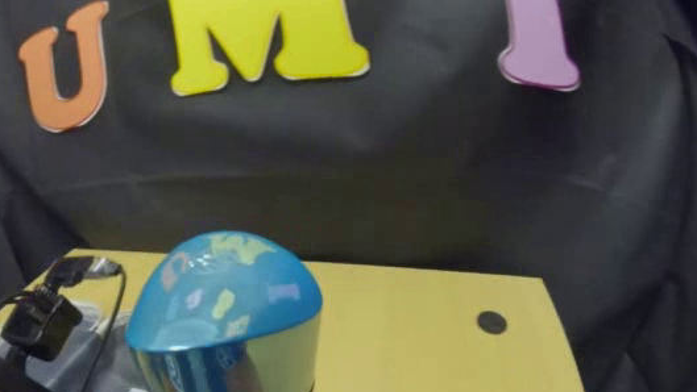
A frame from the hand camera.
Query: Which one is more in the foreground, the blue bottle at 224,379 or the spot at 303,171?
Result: The blue bottle at 224,379
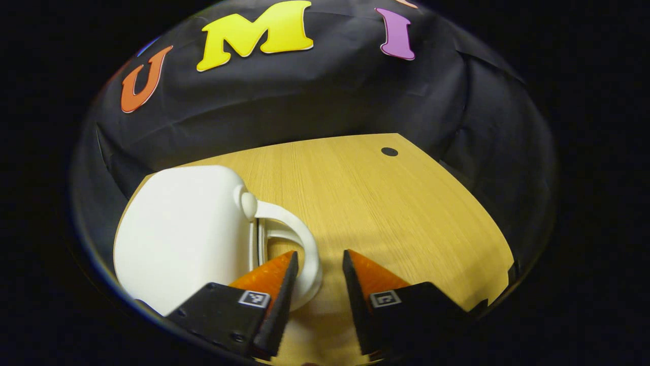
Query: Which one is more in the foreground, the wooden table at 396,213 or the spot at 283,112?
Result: The wooden table at 396,213
